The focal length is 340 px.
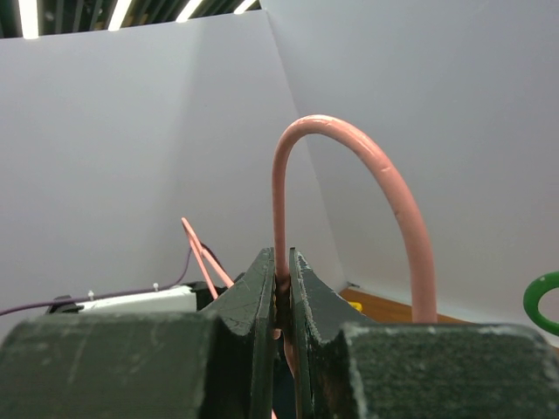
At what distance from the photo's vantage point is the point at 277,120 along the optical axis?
1035 millimetres

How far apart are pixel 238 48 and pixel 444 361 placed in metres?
1.050

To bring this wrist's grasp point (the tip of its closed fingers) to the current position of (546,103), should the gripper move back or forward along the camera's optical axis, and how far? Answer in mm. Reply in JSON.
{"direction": "forward", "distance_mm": 434}

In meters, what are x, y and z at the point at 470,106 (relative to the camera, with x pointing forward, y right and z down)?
(0.678, 0.366, -0.217)

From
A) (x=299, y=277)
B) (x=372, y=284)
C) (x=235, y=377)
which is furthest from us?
(x=372, y=284)

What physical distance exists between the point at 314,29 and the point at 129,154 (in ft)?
1.866

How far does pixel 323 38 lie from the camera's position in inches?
34.80

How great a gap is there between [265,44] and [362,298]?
2.739 feet

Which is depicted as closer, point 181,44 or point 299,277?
point 299,277

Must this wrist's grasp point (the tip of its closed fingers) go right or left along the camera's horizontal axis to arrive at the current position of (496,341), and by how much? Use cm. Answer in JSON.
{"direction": "right", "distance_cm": 2.1}

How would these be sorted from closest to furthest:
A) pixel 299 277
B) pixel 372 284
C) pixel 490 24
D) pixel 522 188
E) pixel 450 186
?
pixel 299 277 < pixel 490 24 < pixel 522 188 < pixel 450 186 < pixel 372 284

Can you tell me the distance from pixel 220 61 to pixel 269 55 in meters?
0.162

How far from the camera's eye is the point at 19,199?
69.3 cm

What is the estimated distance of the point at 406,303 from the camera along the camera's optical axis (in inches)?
40.06

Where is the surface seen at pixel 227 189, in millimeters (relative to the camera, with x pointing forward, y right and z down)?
(953, -163, -69)

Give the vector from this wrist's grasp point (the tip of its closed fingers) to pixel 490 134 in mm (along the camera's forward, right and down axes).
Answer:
(521, 403, -176)

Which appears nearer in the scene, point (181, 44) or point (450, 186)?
point (450, 186)

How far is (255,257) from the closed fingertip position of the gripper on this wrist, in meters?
0.873

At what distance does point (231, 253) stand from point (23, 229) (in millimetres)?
476

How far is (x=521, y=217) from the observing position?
2.258 feet

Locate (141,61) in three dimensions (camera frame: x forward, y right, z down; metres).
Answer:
(0.817, -0.349, -0.368)

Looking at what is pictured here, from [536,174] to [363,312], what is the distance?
1.925 feet

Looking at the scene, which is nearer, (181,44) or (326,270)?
(181,44)

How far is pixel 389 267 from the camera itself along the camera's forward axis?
40.70 inches

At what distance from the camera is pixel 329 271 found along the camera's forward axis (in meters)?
1.190

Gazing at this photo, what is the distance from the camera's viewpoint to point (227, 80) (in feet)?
3.086

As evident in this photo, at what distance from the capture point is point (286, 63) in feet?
3.351
